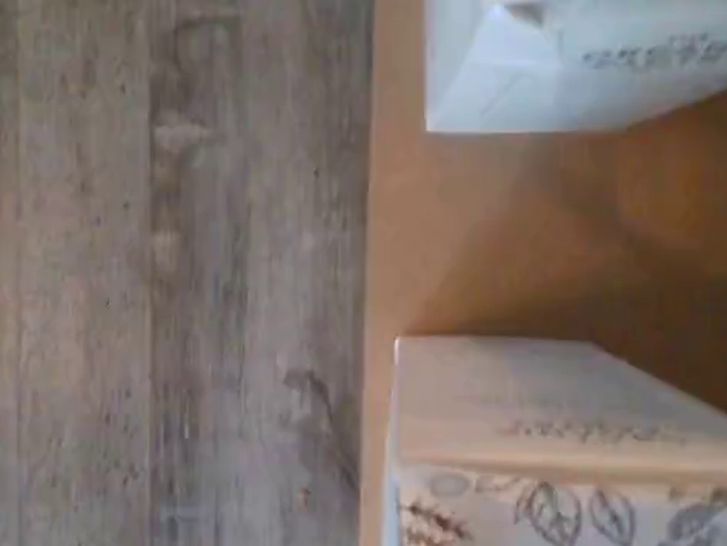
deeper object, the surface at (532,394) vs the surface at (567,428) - The surface at (532,394)
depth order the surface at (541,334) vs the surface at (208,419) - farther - The surface at (208,419)
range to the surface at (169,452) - 15.5 in
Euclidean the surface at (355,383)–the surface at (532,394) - 8.0 in
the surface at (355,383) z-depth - 15.4 in
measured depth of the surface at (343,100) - 15.2 in
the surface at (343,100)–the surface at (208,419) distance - 5.7 in
